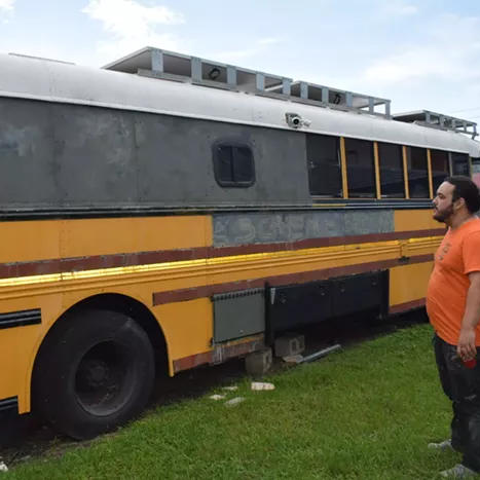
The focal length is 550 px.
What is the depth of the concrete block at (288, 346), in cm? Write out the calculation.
Edges: (274, 349), (305, 344)
True size: about 34.5 cm
Size in pixels = sqrt((305 - 274)^2 + (349 - 344)^2) = 31 px
Distance = focal length * true size / size in pixels = 550 * 34.5 / 31 = 612.1 cm
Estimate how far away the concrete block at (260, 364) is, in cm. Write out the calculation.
Edges: (244, 362), (272, 362)
True size: about 29.0 cm
Size in pixels = 272 - 244 = 28 px
Distance = focal length * true size / size in pixels = 550 * 29.0 / 28 = 569.6 cm
